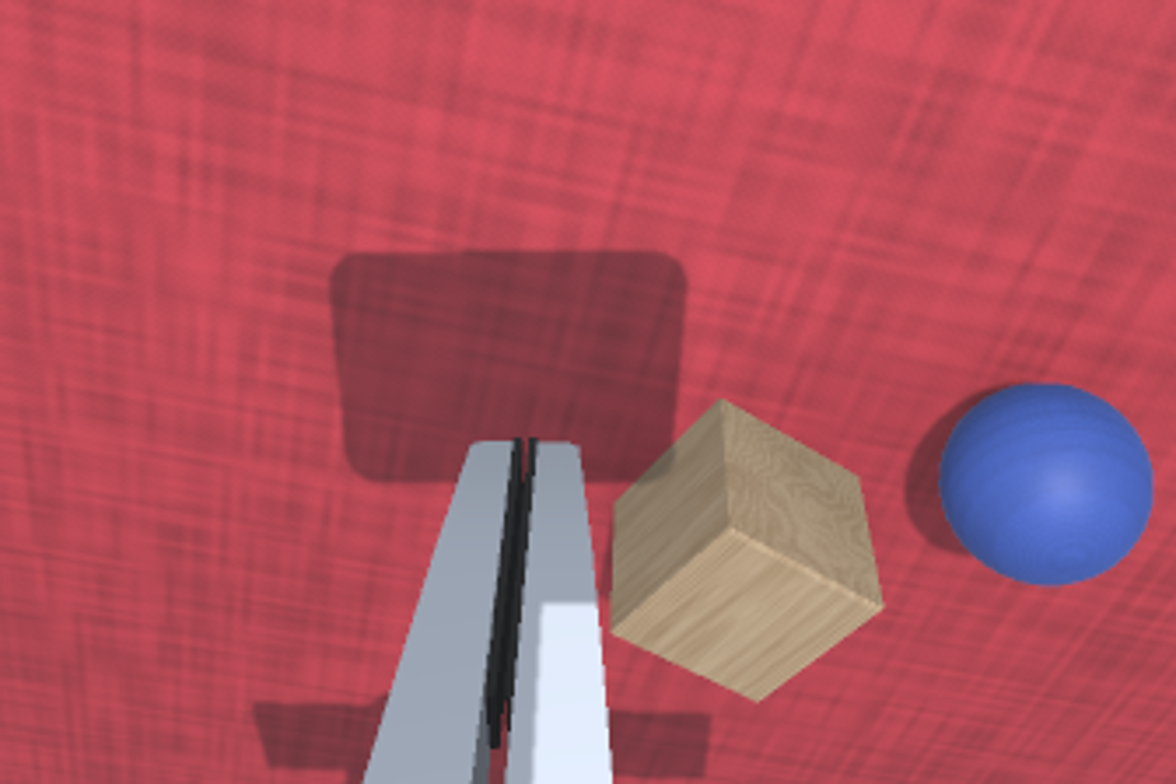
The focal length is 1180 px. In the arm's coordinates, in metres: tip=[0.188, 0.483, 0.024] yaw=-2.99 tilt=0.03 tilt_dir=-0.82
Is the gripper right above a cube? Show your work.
Cube: pixel (743, 554)
Going straight down, the gripper lands at: (570, 103)
Offset right in the picture: about 0.037 m
Offset up in the picture: about -0.077 m
Picture right, in the arm's axes = (cos(yaw), sin(yaw)) = (cos(-2.99), sin(-2.99)) = (-0.989, -0.151)
Picture up, in the arm's axes = (-sin(yaw), cos(yaw)) = (0.151, -0.989)
Move = offset right * picture right + offset up * picture up = 0.037 * (-0.989, -0.151) + (-0.077) * (0.151, -0.989) = (-0.048, 0.071) m
Goal = tip + move = (0.188, 0.483) + (-0.048, 0.071) = (0.140, 0.554) m
Length of the move = sqrt((-0.048)^2 + 0.071^2) = 0.086 m
Lined up (within 0.02 m)? 0.086 >= 0.02, so no
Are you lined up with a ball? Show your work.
Ball: pixel (1048, 484)
Going straight down, the gripper lands at: (570, 103)
Offset right in the picture: about 0.095 m
Offset up in the picture: about -0.061 m
Picture right, in the arm's axes = (cos(yaw), sin(yaw)) = (cos(-2.99), sin(-2.99)) = (-0.989, -0.151)
Picture up, in the arm's axes = (-sin(yaw), cos(yaw)) = (0.151, -0.989)
Move = offset right * picture right + offset up * picture up = 0.095 * (-0.989, -0.151) + (-0.061) * (0.151, -0.989) = (-0.103, 0.046) m
Goal = tip + move = (0.188, 0.483) + (-0.103, 0.046) = (0.085, 0.529) m
Length of the move = sqrt((-0.103)^2 + 0.046^2) = 0.113 m
Lined up (within 0.02 m)? 0.113 >= 0.02, so no
